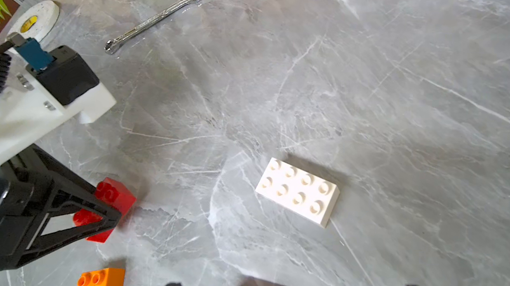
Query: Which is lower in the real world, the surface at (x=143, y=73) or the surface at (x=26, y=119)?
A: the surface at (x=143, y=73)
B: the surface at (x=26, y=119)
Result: A
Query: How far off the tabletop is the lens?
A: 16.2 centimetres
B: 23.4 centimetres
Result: B
